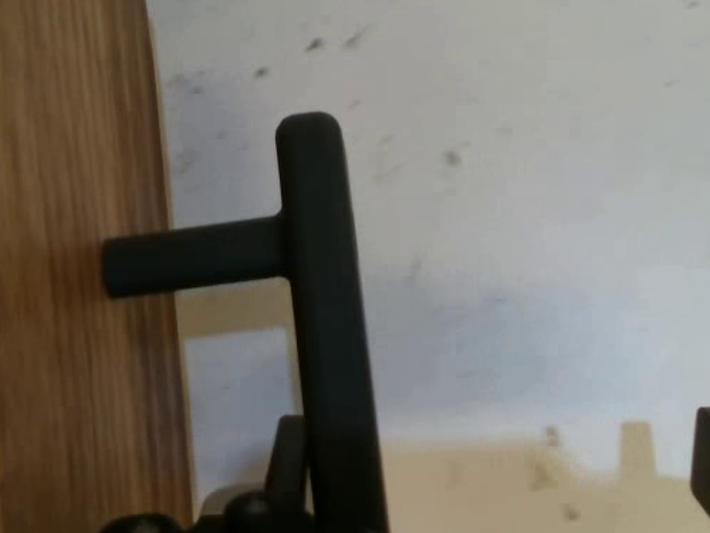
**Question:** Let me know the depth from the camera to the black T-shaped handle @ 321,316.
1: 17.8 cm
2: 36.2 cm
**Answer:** 1

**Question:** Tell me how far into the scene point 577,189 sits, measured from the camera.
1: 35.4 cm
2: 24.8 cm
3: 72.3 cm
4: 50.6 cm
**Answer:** 2

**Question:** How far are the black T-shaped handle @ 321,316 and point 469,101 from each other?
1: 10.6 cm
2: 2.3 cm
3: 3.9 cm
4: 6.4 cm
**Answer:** 1

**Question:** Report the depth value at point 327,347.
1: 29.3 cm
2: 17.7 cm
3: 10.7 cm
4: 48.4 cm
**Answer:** 2

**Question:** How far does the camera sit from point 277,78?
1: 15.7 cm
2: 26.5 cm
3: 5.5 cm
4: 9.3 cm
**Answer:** 2

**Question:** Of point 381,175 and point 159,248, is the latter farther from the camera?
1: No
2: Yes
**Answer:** 1

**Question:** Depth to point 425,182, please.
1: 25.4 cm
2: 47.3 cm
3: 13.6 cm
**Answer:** 1

